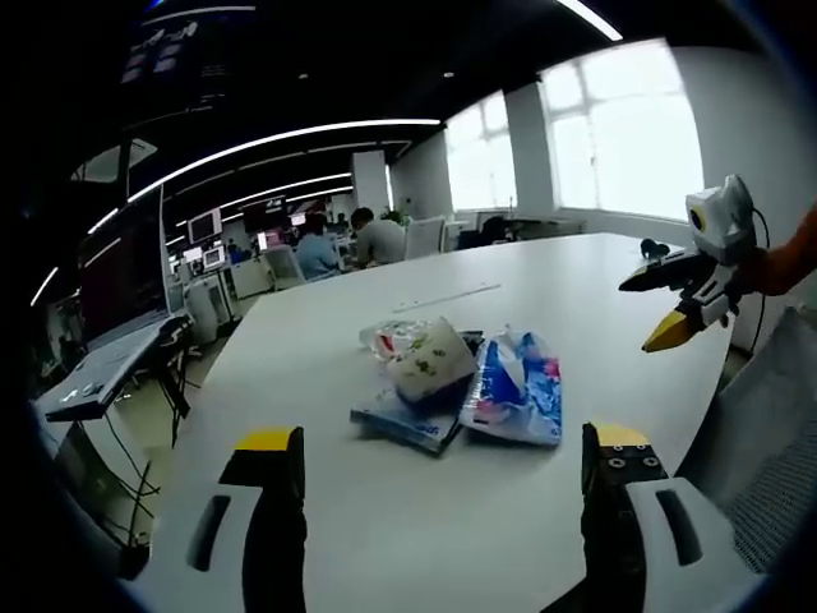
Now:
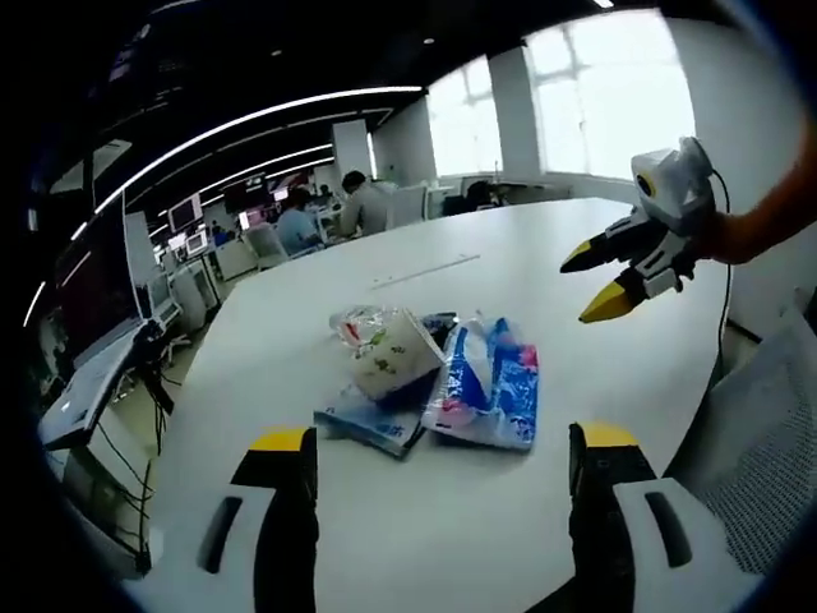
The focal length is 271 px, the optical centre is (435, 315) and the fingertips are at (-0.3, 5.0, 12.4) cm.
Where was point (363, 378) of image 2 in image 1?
[403, 379]
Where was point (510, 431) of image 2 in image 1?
[542, 426]
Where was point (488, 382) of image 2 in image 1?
[521, 382]
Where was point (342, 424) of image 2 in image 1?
[381, 422]
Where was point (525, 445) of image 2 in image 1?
[555, 440]
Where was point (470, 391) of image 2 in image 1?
[503, 392]
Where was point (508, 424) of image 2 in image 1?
[541, 419]
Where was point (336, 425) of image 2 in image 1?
[372, 424]
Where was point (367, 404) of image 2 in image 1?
[400, 407]
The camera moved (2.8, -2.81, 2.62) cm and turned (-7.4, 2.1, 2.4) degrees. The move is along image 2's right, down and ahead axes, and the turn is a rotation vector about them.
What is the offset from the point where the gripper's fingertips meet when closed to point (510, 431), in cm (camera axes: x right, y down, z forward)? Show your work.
Match in image 1: (542, 426)
Lens distortion: large, but it has little effect on this depth
Corrected for the turn = (542, 426) rotated by (7.4, -2.1, -2.4) degrees = (530, 382)
Shift in y = 382 − 431 = -49 px
Pixels from centre = 382 − 315 = 67 px
Depth = (focal length × move down − pixels from centre × move ahead) ÷ shift = (271 × (-2.81) − 67 × 2.62) ÷ (-49) = (-761.51 − 175.54) ÷ (-49) = -937.05 ÷ (-49) = 19.1 cm
Right of the camera ≈ 5.8 cm
Down from the camera ≈ 9.1 cm
From the fingertips = (right, down, depth) − fingertips = (5.8, 9.1, 19.1) − (-0.3, 5.0, 12.4) = (6.1, 4.1, 6.7) cm
Would the fingertips close on that exact spot? no
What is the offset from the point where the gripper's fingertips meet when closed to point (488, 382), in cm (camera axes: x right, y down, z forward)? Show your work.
Match in image 1: (521, 382)
Lens distortion: small
Corrected for the turn = (521, 382) rotated by (7.4, -2.1, -2.4) degrees = (510, 342)
Shift in y = 342 − 382 = -40 px
Pixels from centre = 342 − 315 = 27 px
Depth = (focal length × move down − pixels from centre × move ahead) ÷ shift = (271 × (-2.81) − 27 × 2.62) ÷ (-40) = (-761.51 − 70.74) ÷ (-40) = -832.25 ÷ (-40) = 20.8 cm
Right of the camera ≈ 4.2 cm
Down from the camera ≈ 5.4 cm
From the fingertips = (right, down, depth) − fingertips = (4.2, 5.4, 20.8) − (-0.3, 5.0, 12.4) = (4.5, 0.4, 8.4) cm
Would the fingertips close on that exact spot? no
